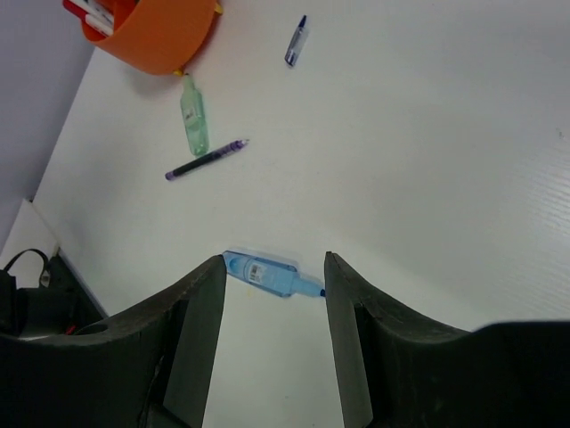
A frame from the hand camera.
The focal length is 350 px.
In the horizontal range covered by the orange cup and the blue-capped bottle at <278, 278>, is the orange cup at the right or left end?
1) left 2) right
1
If you nudge a selection box from the blue-capped bottle at <278, 278> to the orange cup on this image using arrow keys, do you press right or left?
1) right 2) left
2
If you slide a card upward over the picture from the bottom, which of the orange cup or the blue-capped bottle at <278, 278> disappears later?
1) the blue-capped bottle 2) the orange cup
2
If a horizontal line sweeps up the photo from its bottom edge, which would it touch first, the orange cup or the blue-capped bottle at <278, 278>?
1) the orange cup 2) the blue-capped bottle
2
